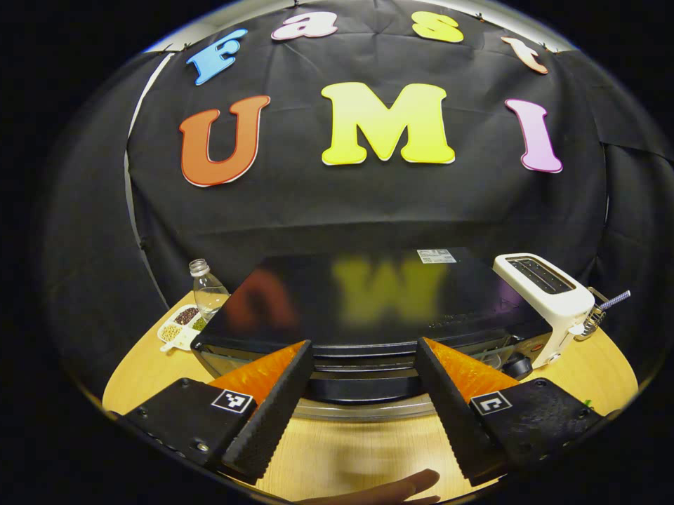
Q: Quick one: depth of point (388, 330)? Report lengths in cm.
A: About 15 cm.
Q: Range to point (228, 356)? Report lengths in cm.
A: It's 15 cm away.
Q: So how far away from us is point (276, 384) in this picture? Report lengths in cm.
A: 9 cm.
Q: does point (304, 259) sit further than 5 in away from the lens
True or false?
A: true
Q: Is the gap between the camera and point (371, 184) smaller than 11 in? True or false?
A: false
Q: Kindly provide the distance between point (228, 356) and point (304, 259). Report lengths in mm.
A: My estimate is 179 mm.
